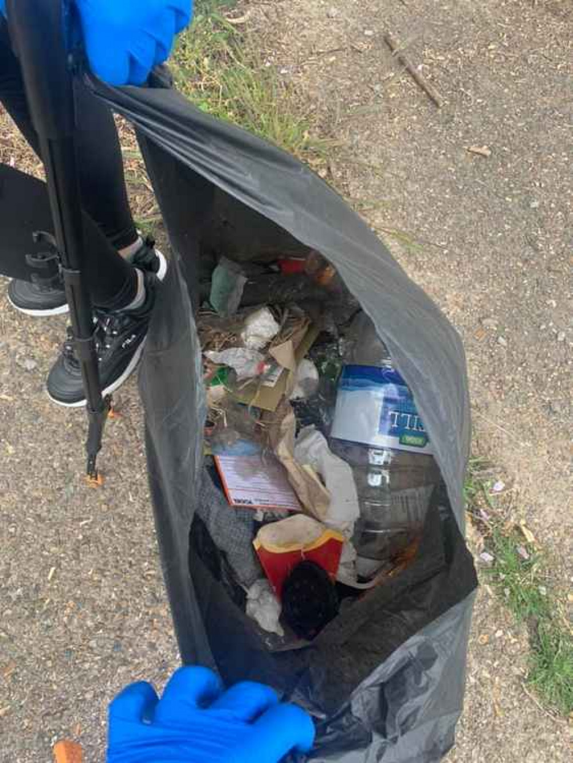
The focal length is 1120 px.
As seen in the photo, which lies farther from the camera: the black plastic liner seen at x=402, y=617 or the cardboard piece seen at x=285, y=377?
cardboard piece
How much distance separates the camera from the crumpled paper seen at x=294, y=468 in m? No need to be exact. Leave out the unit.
1.3
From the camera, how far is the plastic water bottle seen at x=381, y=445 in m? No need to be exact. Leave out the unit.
1.3
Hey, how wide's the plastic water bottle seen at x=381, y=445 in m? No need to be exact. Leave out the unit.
0.1
